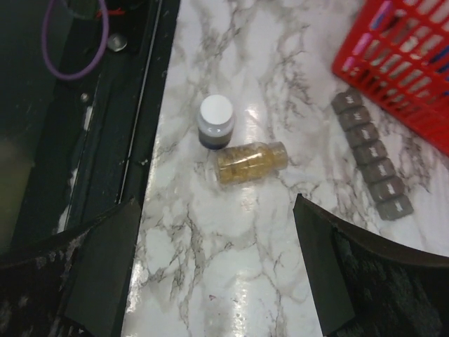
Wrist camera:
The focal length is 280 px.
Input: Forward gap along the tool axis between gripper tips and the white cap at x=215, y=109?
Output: 0.183 meters
